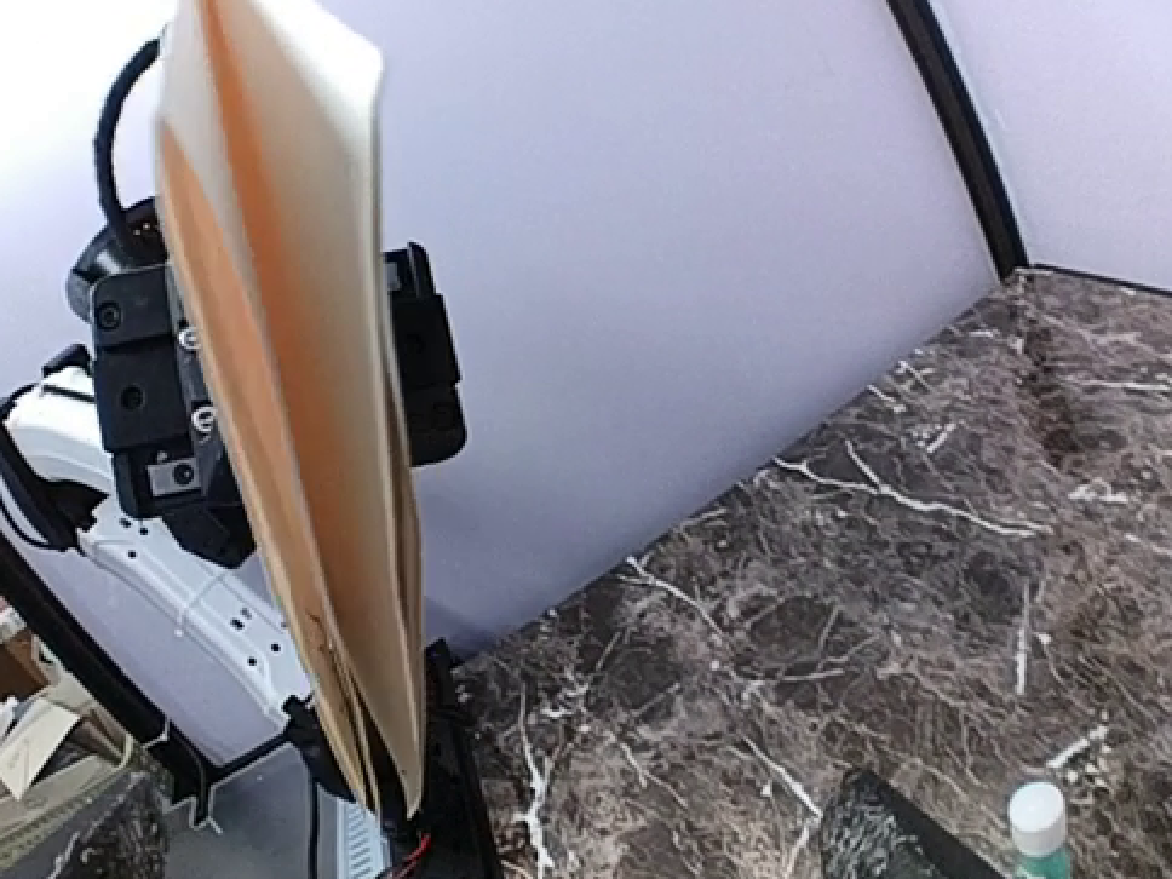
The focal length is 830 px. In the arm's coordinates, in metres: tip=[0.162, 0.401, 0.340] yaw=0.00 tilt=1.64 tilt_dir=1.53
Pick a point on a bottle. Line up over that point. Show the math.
Bottle: pixel (1037, 812)
Where the gripper would land: below the picture
Offset right in the picture ≈ 0.107 m
Offset up in the picture ≈ 0.107 m
Picture right, in the arm's axes = (cos(yaw), sin(yaw)) = (cos(0.00), sin(0.00)) = (1.000, 0.000)
Picture up, in the arm's axes = (-sin(yaw), cos(yaw)) = (0.000, 1.000)
Move = offset right × picture right + offset up × picture up = 0.107 × (1.000, 0.000) + 0.107 × (0.000, 1.000) = (0.107, 0.107) m
Target = tip + move = (0.162, 0.401) + (0.107, 0.107) = (0.269, 0.508) m
Length of the move = √(0.107² + 0.107²) = 0.151 m
Lined up to begin with (within 0.02 m)? 0.151 ≥ 0.02, so no
